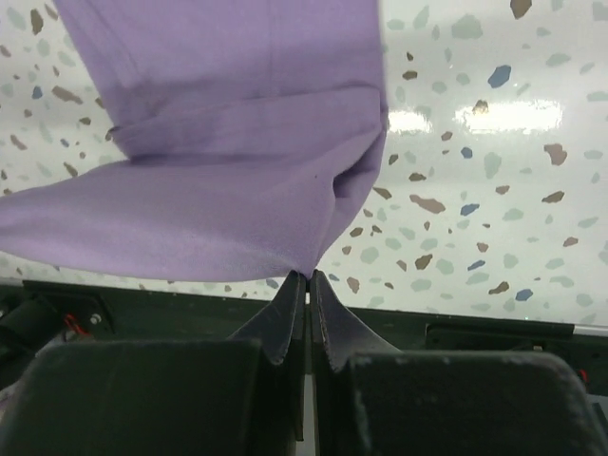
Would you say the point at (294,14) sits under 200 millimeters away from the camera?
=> Nope.
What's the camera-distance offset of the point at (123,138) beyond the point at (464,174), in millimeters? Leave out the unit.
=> 48
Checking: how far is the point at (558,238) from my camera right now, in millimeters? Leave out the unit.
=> 305
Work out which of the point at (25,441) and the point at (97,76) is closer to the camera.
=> point at (25,441)
